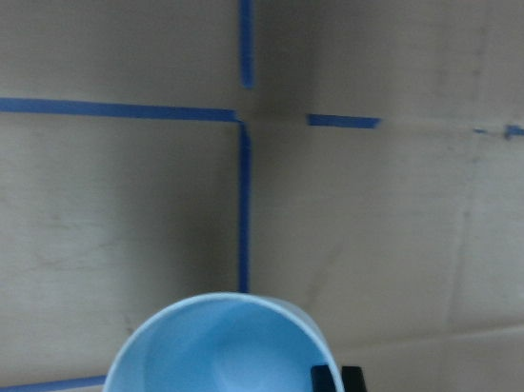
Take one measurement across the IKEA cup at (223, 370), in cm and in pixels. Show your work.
Real size ≈ 8.2 cm
Opposite edges: (103, 388), (331, 355)
Size in pixels = sqrt((331 - 103)^2 + (388 - 355)^2) = 230 px
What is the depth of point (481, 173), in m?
0.472
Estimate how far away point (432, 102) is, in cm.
42.8
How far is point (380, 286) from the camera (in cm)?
47.2
